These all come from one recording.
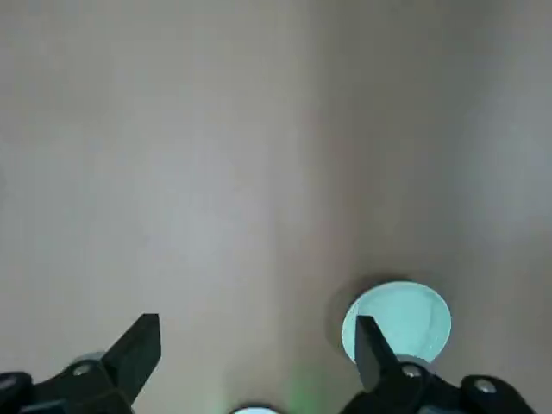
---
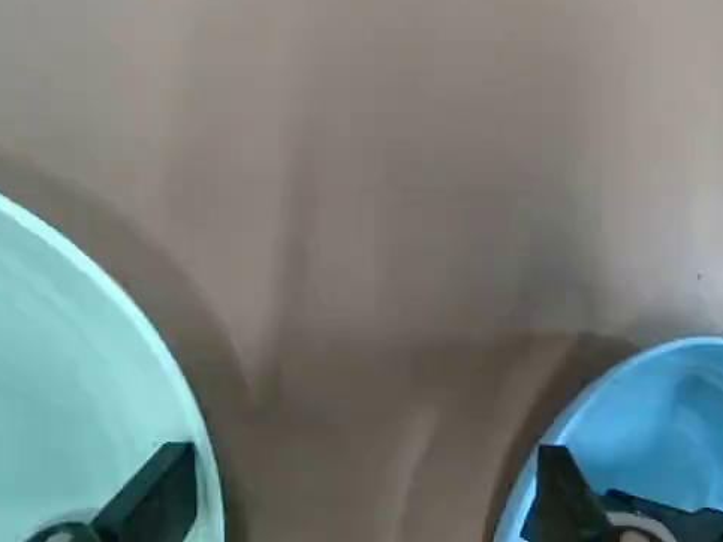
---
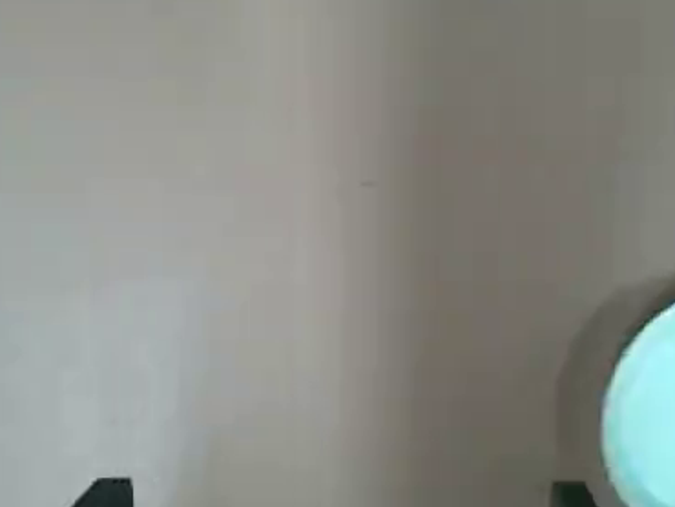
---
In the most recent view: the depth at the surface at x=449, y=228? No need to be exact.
488 mm
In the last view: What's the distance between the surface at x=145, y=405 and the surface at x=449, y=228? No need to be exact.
246 mm
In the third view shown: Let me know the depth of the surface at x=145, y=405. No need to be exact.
503 mm
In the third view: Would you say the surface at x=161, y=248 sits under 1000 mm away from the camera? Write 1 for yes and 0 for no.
1
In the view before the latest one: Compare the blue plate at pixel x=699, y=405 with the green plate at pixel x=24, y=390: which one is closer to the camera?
the green plate
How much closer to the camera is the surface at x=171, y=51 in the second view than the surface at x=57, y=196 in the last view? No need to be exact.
333 mm
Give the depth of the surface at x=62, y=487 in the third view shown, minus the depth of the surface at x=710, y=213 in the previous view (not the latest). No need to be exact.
257 mm
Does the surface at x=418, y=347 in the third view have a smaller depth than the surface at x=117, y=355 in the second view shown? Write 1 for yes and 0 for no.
0
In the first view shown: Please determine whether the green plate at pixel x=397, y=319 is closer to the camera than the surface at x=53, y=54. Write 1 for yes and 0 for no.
0
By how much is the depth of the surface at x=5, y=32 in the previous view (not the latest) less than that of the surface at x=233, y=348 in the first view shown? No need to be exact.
485 mm
